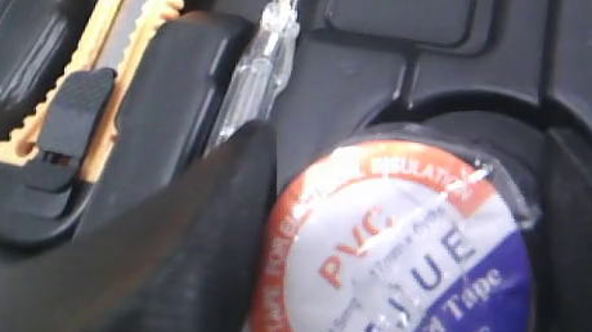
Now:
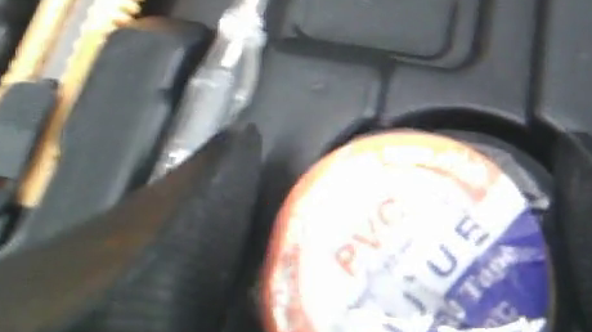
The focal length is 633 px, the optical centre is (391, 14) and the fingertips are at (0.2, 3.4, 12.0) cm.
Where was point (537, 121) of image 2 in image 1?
[548, 100]
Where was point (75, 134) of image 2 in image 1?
[130, 117]
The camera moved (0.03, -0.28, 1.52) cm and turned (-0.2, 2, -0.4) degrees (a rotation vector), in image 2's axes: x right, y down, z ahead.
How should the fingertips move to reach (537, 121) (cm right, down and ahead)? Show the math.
In image 1: (548, 100)
Lens distortion: small
Without the rotation = (548, 100) rotated by (0.2, -2, 0.4) degrees = (524, 98)
Disparity in y = 98 - 121 = -23 px
Pixels from centre = 98 - 14 = 84 px
Depth = (focal length · move down - pixels from centre · move ahead) / disparity = (633 · (-0.28) - 84 · 1.52) / (-23) = (-177.24 - 127.68) / (-23) = -304.92 / (-23) = 13.3 cm
Right of the camera = (x - centre x) · depth / focal length = (537 - 391) · 13.3 / 633 = 3.1 cm
Down from the camera = (y - centre y) · depth / focal length = (121 - 14) · 13.3 / 633 = 2.2 cm
Offset = (right, down, depth) - fingertips = (3.1, 2.2, 13.3) - (0.2, 3.4, 12.0) = (2.9, -1.2, 1.3) cm
Would the fingertips close on that exact spot? no
